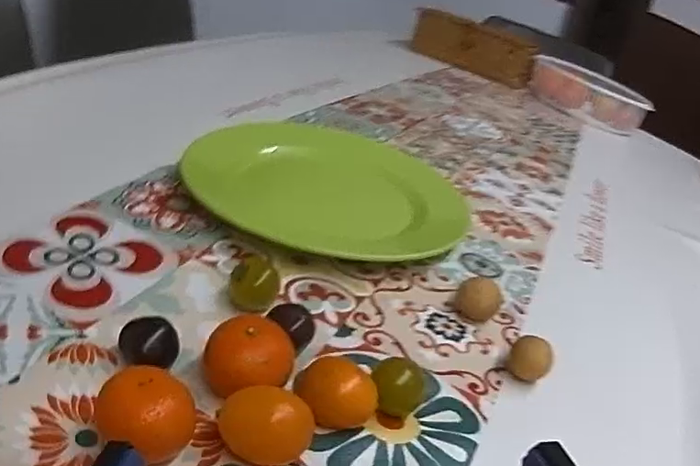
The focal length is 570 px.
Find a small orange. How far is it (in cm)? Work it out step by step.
Location: (266, 425)
Endpoints: (223, 404), (308, 446)
Size in pixels = sqrt((308 - 223)^2 + (446 - 404)^2) = 95 px
Real size ≈ 3.7 cm
Distance = focal length * real size / size in pixels = 570 * 3.7 / 95 = 22.2 cm
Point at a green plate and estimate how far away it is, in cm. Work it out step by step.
Location: (312, 189)
Endpoints: (182, 156), (468, 227)
Size in pixels = sqrt((468 - 182)^2 + (227 - 156)^2) = 295 px
Real size ≈ 21.7 cm
Distance = focal length * real size / size in pixels = 570 * 21.7 / 295 = 41.9 cm
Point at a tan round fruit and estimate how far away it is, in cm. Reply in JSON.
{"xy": [531, 359], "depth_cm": 29.3}
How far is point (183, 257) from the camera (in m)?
0.333
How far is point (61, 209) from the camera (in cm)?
34.6
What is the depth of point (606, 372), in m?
0.328
